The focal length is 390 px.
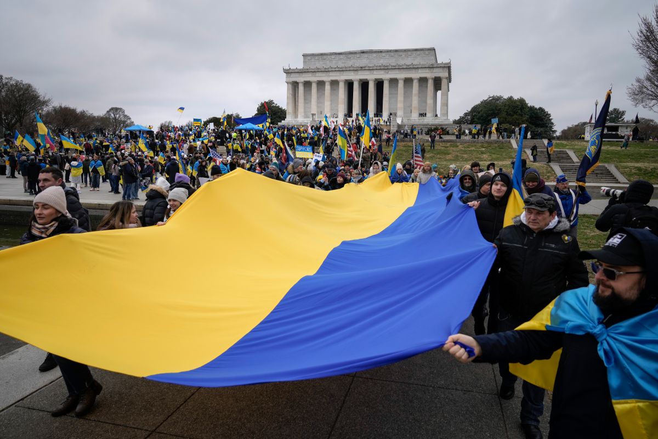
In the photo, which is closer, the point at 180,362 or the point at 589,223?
the point at 180,362

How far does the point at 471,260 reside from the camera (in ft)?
11.0

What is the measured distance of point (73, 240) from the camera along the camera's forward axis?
321 cm

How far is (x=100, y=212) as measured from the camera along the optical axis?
44.1ft

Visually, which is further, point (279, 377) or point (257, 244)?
point (257, 244)

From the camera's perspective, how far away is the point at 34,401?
3.57m

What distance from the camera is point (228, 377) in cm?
238

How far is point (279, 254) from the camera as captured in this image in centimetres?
442

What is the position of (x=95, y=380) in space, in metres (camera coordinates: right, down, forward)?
(-2.21, 1.52, 3.72)

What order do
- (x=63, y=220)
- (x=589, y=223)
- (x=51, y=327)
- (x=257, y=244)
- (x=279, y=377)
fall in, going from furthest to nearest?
(x=589, y=223) > (x=257, y=244) > (x=63, y=220) > (x=51, y=327) > (x=279, y=377)

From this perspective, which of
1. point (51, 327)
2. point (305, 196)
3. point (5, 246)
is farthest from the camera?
point (5, 246)

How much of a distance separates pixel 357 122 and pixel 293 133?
11114mm

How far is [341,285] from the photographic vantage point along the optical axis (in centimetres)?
327

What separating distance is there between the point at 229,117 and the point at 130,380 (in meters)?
72.9

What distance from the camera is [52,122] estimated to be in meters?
61.0

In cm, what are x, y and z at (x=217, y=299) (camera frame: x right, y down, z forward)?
(-94, 68, 331)

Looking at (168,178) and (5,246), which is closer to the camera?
(5,246)

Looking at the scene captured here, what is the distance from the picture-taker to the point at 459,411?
11.5ft

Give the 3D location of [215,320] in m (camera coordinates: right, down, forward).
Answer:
(-0.87, 0.78, 3.04)

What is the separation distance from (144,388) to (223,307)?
146cm

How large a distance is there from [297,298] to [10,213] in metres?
14.8

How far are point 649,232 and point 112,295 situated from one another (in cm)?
346

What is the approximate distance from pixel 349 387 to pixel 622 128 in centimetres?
7054
